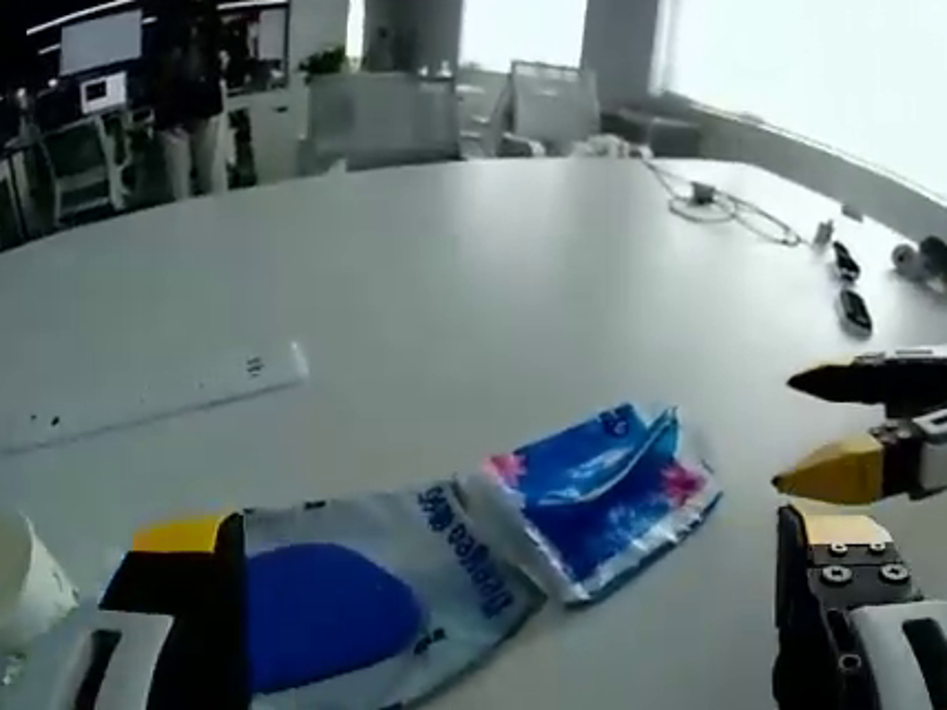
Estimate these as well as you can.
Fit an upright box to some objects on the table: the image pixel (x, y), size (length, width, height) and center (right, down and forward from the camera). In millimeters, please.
blue white plastic package: [583, 507], [159, 105, 38], [78, 74, 263] mm

